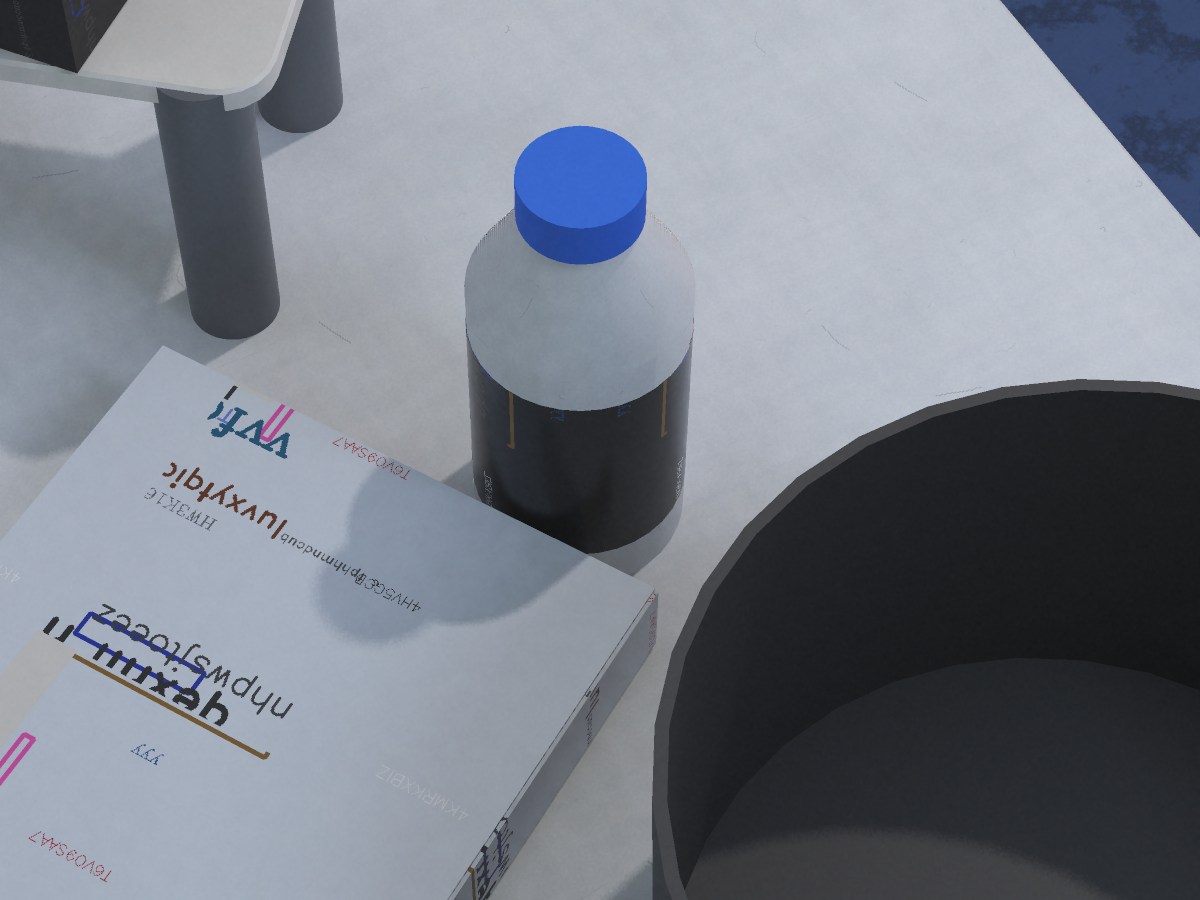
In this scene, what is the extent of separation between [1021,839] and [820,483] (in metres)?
0.125

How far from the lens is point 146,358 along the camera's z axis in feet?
2.563

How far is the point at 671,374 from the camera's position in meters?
0.684

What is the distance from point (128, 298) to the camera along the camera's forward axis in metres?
0.793

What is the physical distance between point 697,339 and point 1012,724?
144mm

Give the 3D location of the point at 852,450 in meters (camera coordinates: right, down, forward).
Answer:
(0.055, 0.000, 0.625)

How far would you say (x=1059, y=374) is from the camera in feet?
2.562

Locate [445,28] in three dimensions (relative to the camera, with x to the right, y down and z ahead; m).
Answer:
(-0.046, -0.124, 0.850)

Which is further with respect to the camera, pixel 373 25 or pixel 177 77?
pixel 373 25

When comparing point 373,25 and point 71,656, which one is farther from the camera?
point 373,25

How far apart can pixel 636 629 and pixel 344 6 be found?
0.245m

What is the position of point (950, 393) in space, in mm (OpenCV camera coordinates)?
(94, -15, 777)

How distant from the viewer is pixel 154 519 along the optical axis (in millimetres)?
719

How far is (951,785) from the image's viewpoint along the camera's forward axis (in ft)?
2.308

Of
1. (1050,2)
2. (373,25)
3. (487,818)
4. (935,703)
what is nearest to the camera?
(487,818)

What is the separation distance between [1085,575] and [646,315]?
125 mm

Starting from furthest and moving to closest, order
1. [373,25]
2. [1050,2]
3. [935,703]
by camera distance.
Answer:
[1050,2]
[373,25]
[935,703]

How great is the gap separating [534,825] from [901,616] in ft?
0.335

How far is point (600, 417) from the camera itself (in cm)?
68.0

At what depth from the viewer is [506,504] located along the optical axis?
723 millimetres

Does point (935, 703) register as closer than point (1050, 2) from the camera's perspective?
Yes

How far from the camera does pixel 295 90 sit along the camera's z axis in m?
0.812

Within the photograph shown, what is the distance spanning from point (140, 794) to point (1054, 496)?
0.735 feet
